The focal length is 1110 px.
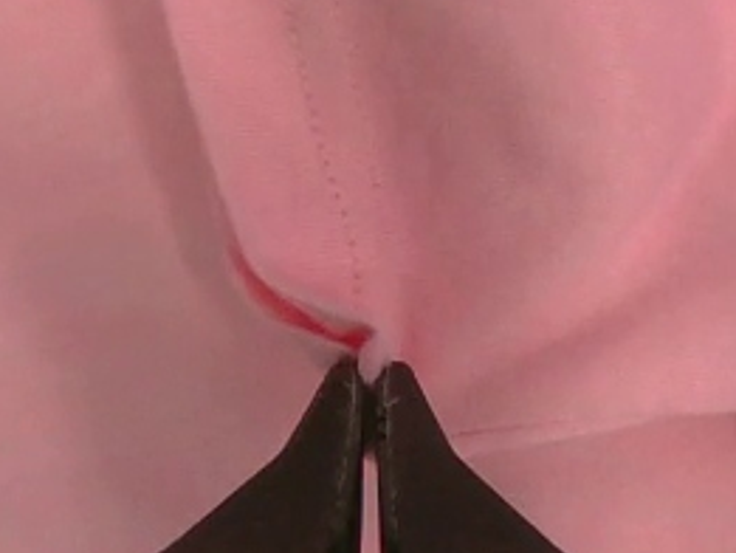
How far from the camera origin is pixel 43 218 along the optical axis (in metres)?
0.189

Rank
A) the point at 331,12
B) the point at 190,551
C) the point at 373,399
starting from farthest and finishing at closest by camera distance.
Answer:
the point at 331,12, the point at 373,399, the point at 190,551

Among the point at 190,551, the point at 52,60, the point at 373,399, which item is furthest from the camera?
the point at 52,60

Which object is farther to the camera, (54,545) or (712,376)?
(54,545)

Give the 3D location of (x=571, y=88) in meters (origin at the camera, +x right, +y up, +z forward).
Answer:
(0.028, 0.026, 0.152)

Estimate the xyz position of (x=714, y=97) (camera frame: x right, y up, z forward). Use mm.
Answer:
(50, 26, 158)

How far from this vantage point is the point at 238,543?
8.6 cm

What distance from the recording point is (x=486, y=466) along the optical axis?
182 millimetres

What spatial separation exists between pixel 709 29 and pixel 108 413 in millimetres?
116

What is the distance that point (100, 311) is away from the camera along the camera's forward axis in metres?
0.190

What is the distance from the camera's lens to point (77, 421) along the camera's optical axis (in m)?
0.194

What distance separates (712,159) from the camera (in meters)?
0.158

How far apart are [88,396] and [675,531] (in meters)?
0.101

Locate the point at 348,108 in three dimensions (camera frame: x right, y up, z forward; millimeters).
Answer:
(-3, 25, 164)

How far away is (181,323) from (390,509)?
0.331 feet

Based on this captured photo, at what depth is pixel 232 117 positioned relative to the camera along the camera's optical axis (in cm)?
16.8

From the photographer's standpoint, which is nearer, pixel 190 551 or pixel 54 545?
pixel 190 551

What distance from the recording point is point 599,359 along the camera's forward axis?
0.162 metres

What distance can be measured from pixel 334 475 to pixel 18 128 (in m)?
0.110

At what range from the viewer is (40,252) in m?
0.190

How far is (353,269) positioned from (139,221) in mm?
45

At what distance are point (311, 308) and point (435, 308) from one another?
0.061 feet
